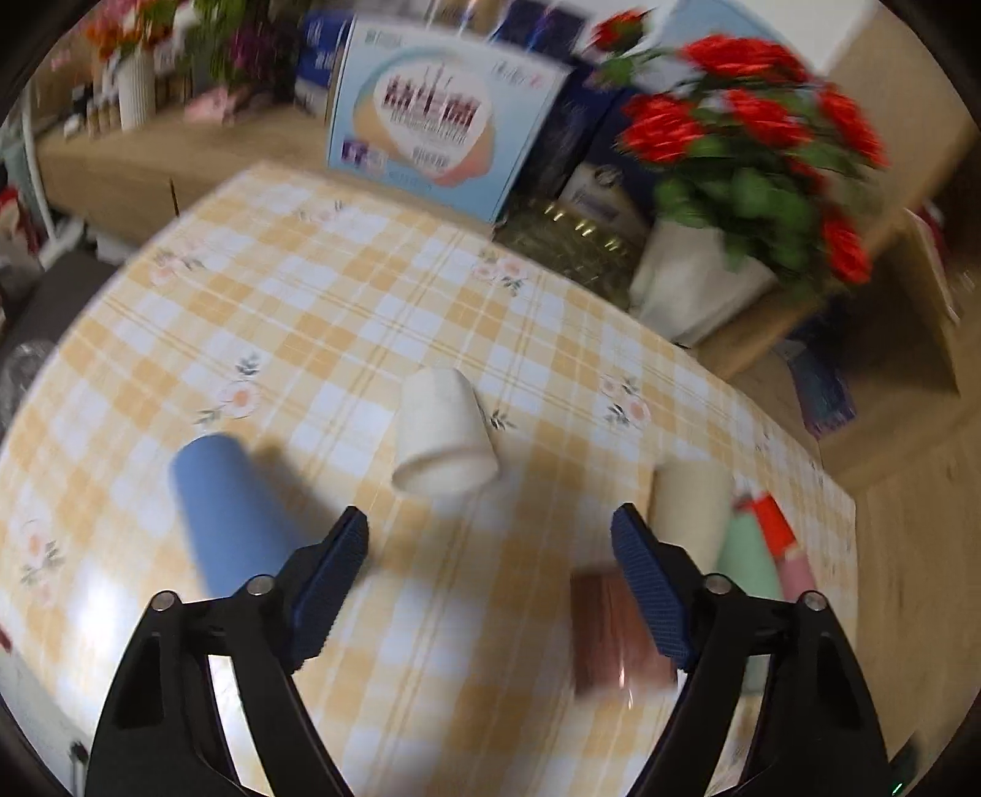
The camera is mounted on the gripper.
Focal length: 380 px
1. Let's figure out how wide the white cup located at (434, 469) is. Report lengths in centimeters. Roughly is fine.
about 5 cm
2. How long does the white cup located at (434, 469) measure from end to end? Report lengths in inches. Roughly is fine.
about 3 in
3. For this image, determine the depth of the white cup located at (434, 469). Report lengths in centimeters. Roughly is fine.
about 26 cm
